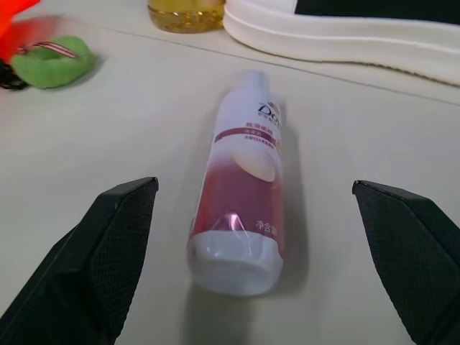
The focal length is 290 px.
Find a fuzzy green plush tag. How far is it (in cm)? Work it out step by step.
Position in the image: (45, 68)
Opposite edges: (20, 78), (89, 50)
Span in the image = √((89 - 20)² + (78 - 50)²) = 74 px
Real span ≈ 5.8 cm
Distance = focal length · real span / span in the image = 290 · 5.8 / 74 = 22.7 cm
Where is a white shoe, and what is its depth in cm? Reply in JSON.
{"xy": [377, 24], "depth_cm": 23.1}
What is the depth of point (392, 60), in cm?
24.0
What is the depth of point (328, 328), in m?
0.10
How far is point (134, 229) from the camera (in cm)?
7.9
